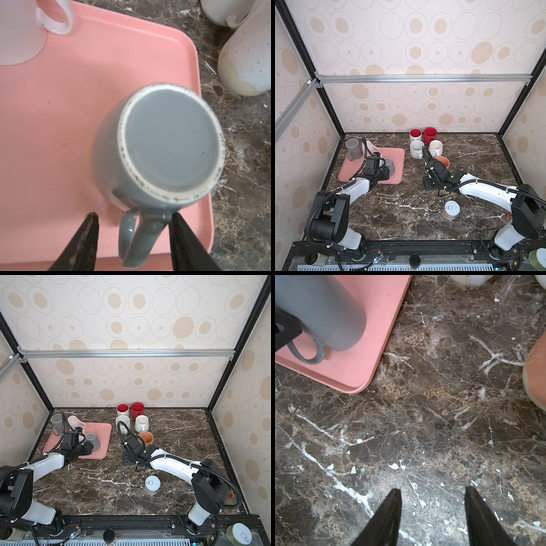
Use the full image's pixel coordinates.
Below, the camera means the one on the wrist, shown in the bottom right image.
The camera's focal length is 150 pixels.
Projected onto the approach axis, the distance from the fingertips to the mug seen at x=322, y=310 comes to 6in.
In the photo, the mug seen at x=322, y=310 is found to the left of the gripper.
